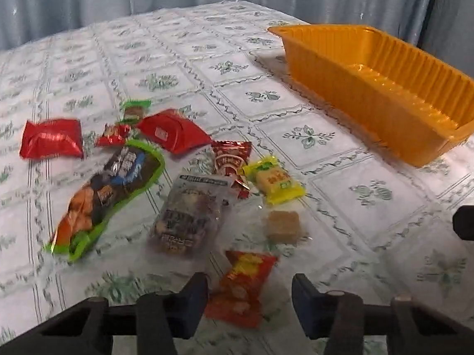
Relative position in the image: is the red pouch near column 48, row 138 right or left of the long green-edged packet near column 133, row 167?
left
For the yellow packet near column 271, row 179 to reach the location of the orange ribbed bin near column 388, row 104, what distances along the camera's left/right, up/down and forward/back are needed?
0.110 meters to the right, 0.072 meters up and 0.019 meters forward
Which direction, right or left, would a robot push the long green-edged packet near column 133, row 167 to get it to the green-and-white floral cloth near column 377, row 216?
right
